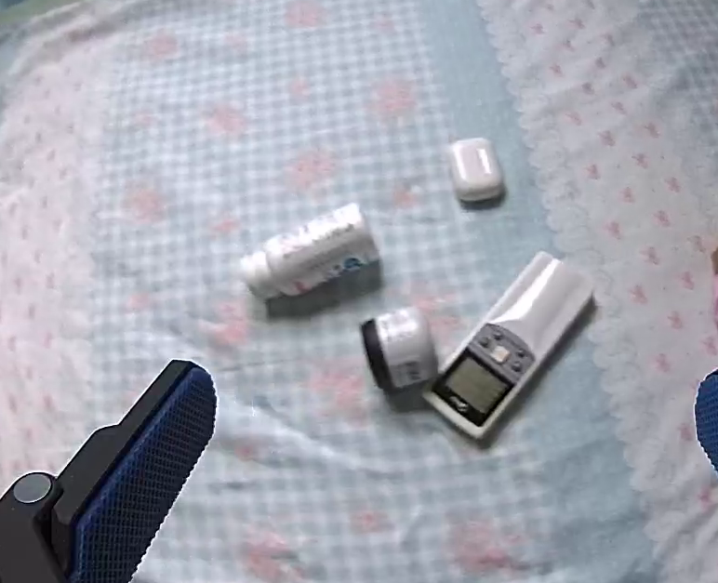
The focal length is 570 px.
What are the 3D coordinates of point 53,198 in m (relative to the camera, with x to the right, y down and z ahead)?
(-0.334, -0.086, 0.551)

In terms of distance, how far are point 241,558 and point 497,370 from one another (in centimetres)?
24.9

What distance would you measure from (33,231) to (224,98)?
255mm

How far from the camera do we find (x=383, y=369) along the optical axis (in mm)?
406

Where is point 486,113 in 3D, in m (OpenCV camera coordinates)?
(0.119, -0.168, 0.514)

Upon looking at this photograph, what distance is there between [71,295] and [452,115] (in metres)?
0.409

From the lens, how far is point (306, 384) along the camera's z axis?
455mm

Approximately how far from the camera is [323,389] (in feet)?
1.482

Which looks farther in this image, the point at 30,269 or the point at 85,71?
the point at 85,71

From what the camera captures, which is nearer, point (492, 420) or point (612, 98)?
point (492, 420)

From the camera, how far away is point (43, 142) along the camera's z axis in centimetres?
57.8

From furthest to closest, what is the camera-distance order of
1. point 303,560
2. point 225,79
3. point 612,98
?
point 225,79 → point 612,98 → point 303,560

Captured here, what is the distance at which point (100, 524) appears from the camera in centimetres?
7.7

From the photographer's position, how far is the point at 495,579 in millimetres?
378

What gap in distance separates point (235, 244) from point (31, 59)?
43.4cm

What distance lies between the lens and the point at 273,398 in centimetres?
45.4

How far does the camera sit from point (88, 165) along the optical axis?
1.827 feet
